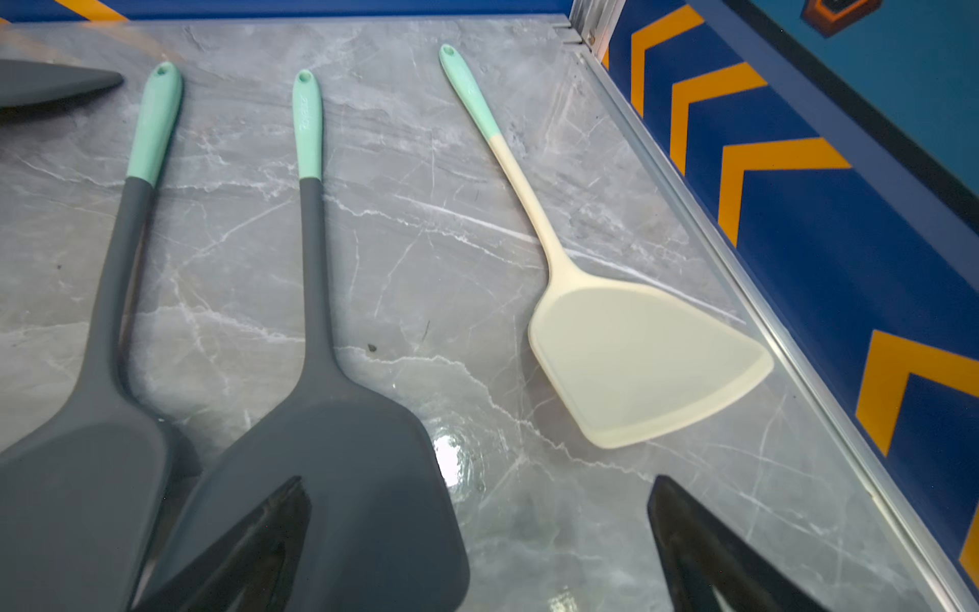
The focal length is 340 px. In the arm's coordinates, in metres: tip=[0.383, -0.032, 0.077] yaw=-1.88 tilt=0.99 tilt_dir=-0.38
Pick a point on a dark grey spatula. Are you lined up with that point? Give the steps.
Dark grey spatula: at (345, 440)
Going straight down, the gripper lands at: (463, 501)
Gap right in the picture ≈ -0.053 m
Gap up in the picture ≈ 0.020 m
Picture right, in the arm's axes = (cos(yaw), sin(yaw)) = (cos(-1.88), sin(-1.88)) = (-0.304, -0.953)
Picture up, in the arm's axes = (-sin(yaw), cos(yaw)) = (0.953, -0.304)
Move = gap right * picture right + gap up * picture up = -0.053 * (-0.304, -0.953) + 0.020 * (0.953, -0.304) = (0.035, 0.044) m
Target = tip + move = (0.383, -0.032) + (0.035, 0.044) = (0.418, 0.012) m
Distance to move = sqrt(0.035^2 + 0.044^2) = 0.056 m
Lined up (within 0.02 m)? 0.056 >= 0.02, so no
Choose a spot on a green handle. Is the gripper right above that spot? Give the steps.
Green handle: at (470, 94)
Going straight down, the gripper lands at: (463, 501)
Gap right in the picture ≈ -0.004 m
Gap up in the picture ≈ 0.260 m
Picture right, in the arm's axes = (cos(yaw), sin(yaw)) = (cos(-1.88), sin(-1.88)) = (-0.304, -0.953)
Picture up, in the arm's axes = (-sin(yaw), cos(yaw)) = (0.953, -0.304)
Move = gap right * picture right + gap up * picture up = -0.004 * (-0.304, -0.953) + 0.260 * (0.953, -0.304) = (0.249, -0.075) m
Target = tip + move = (0.383, -0.032) + (0.249, -0.075) = (0.632, -0.107) m
Distance to move = sqrt(0.249^2 + (-0.075)^2) = 0.260 m
Lined up (within 0.02 m)? 0.260 >= 0.02, so no
